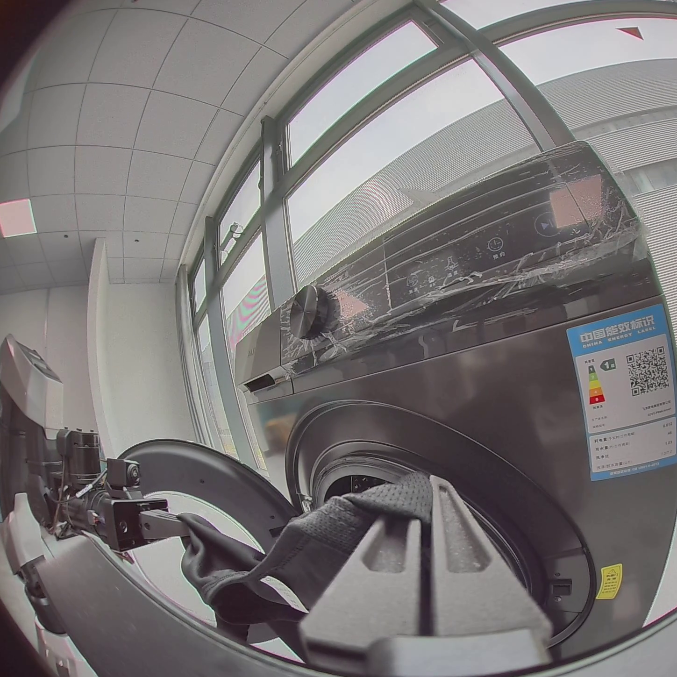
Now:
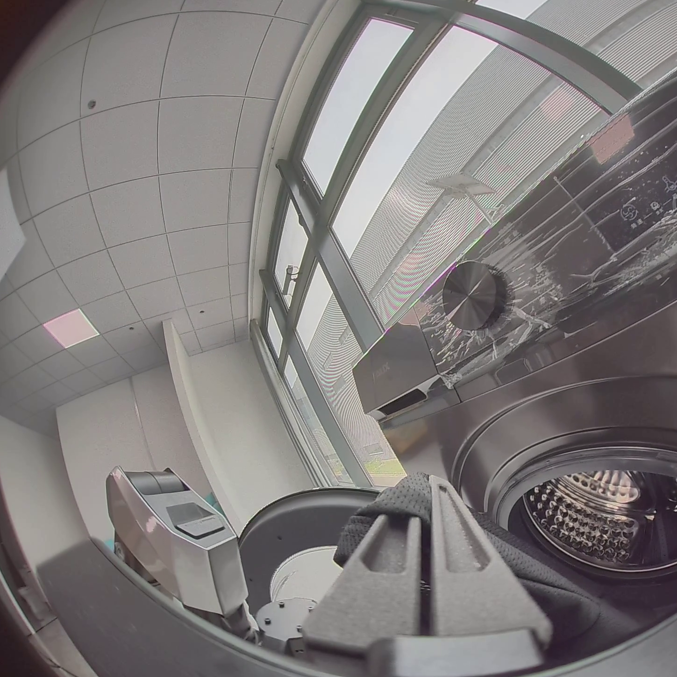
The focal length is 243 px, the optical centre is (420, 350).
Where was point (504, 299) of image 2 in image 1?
[325, 321]
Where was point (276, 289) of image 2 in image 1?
[216, 241]
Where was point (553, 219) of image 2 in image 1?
[368, 271]
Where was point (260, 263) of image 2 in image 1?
[210, 210]
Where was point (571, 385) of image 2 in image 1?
[355, 401]
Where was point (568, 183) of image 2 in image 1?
[390, 244]
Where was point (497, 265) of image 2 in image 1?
[330, 293]
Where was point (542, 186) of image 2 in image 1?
[373, 242]
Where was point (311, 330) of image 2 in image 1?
[238, 297]
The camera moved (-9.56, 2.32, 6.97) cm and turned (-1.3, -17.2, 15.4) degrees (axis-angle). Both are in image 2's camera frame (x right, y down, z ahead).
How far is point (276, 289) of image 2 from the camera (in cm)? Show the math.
In image 1: (216, 241)
Lens distortion: too large to triangulate
Estimated depth ~ 261.4 cm
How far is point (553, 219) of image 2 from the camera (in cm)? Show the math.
In image 1: (368, 271)
Lens distortion: too large to triangulate
Estimated depth ~ 14.6 cm
